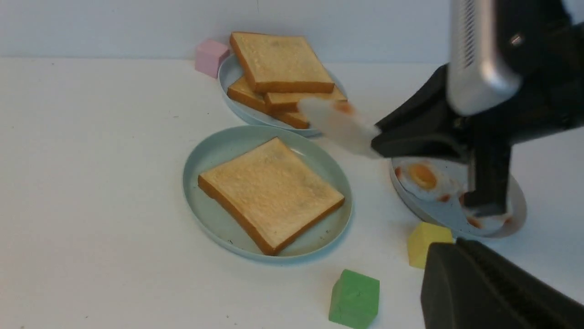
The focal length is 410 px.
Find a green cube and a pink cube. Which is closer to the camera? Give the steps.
Green cube: pixel (354, 299), depth ≈ 35.0 cm
Pink cube: pixel (209, 56), depth ≈ 55.7 cm
Depths: 35.0 < 55.7
Answer: green cube
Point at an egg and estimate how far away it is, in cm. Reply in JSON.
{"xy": [340, 125], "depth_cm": 33.5}
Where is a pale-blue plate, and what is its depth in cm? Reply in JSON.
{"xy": [233, 75], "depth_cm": 57.4}
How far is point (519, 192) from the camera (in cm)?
55.5
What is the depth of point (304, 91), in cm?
54.4
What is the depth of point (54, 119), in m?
0.45
